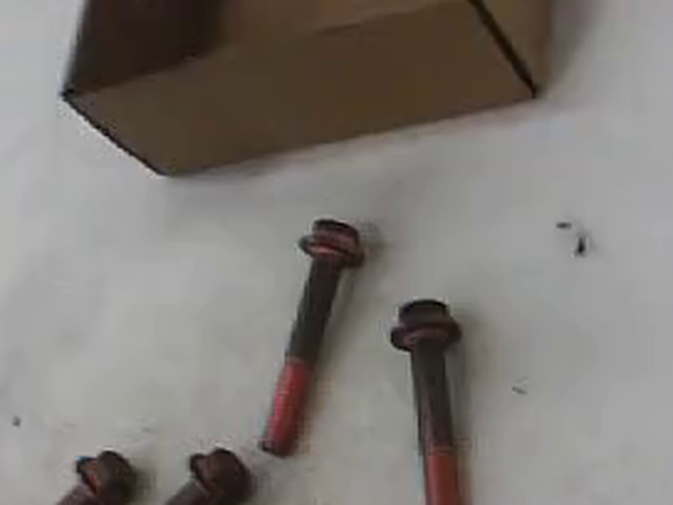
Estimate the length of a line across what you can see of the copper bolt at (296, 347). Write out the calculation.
True span ≈ 7.3 cm
Edge pixels: (261, 444), (342, 223)
Span in pixels = √((342 − 261)² + (444 − 223)²) = 235 px
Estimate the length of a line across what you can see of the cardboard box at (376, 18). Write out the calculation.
True span ≈ 15.5 cm
Edge pixels: (85, 18), (550, 18)
Span in pixels = 550 − 85 = 465 px
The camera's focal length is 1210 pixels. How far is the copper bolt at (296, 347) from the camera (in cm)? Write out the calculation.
Distance from the camera = focal length × true span / span in pixels = 1210 × 7.3 / 235 = 37.6 cm
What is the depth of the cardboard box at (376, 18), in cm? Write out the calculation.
Distance from the camera = focal length × true span / span in pixels = 1210 × 15.5 / 465 = 40.3 cm
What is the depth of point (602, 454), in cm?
32.3
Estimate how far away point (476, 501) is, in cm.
33.5
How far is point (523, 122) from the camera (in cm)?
37.6
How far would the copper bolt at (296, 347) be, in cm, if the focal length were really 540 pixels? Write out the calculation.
Distance from the camera = focal length × true span / span in pixels = 540 × 7.3 / 235 = 16.8 cm
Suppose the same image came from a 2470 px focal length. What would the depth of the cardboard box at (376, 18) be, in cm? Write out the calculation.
Distance from the camera = focal length × true span / span in pixels = 2470 × 15.5 / 465 = 82.3 cm
